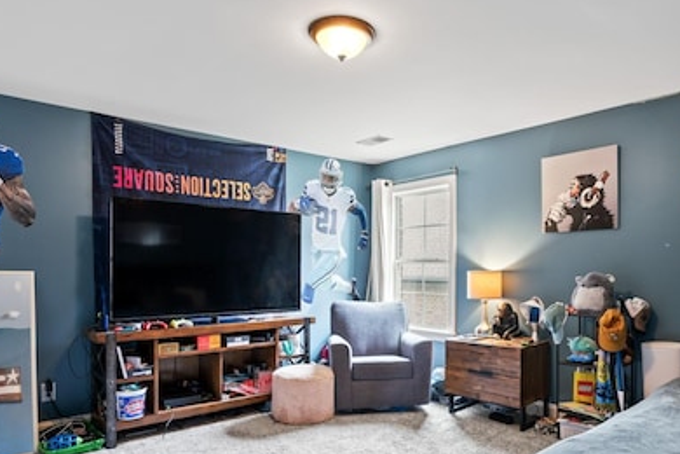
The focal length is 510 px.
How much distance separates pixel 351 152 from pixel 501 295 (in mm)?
2099

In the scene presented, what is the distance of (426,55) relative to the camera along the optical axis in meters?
2.84

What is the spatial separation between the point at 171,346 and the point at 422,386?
200 centimetres

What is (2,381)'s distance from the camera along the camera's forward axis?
11.2 feet

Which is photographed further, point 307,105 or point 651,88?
point 307,105

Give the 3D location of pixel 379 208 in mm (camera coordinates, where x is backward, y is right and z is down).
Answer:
(-5412, 437, -189)

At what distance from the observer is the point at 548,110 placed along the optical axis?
3.74m

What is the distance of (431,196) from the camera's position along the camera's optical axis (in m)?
5.12

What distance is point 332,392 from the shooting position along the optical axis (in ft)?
13.0

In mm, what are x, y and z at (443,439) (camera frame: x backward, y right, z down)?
(-3446, 731, 1478)

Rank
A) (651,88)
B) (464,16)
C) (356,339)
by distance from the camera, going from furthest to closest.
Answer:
(356,339), (651,88), (464,16)

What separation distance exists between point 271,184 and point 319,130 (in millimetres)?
831

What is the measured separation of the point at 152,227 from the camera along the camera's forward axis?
391 centimetres

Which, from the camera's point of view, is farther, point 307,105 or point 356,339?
point 356,339

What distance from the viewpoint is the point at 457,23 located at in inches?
97.0

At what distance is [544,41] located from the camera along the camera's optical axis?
259 cm

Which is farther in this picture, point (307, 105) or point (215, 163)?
point (215, 163)

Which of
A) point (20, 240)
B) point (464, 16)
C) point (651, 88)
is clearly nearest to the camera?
point (464, 16)

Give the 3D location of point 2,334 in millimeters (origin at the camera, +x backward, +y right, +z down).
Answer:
(-3457, -2107, 686)

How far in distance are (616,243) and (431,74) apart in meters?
1.86

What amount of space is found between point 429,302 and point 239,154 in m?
2.32

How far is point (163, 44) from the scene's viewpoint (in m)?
2.86

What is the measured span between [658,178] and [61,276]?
14.1 feet
